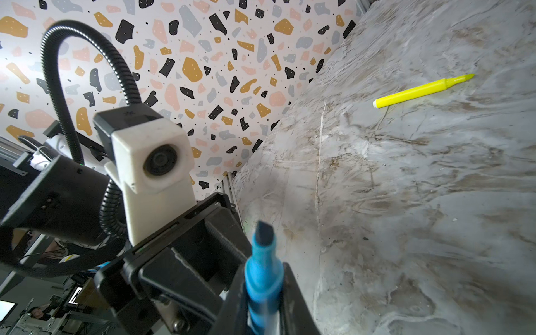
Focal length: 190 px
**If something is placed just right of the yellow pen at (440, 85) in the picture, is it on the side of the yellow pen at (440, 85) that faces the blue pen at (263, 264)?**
no

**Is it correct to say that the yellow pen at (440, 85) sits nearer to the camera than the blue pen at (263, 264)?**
no

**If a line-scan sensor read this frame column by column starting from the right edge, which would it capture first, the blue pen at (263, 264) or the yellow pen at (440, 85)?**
the yellow pen

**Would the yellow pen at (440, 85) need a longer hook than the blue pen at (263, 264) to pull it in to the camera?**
yes

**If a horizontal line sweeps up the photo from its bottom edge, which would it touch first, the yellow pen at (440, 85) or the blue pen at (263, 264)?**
the blue pen

